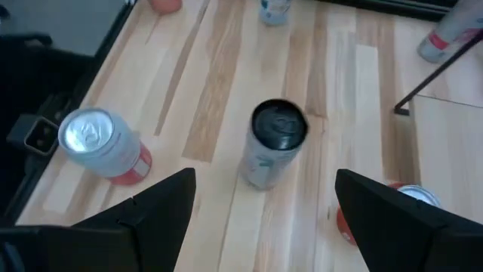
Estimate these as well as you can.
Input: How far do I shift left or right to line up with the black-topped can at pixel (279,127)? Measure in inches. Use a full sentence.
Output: The left/right gap between the gripper fingers and the black-topped can at pixel (279,127) measures 0.9 in right.
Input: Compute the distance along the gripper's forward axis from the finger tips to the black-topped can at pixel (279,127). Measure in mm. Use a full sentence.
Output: The along-axis distance from the fingertips to the black-topped can at pixel (279,127) works out to 120 mm.
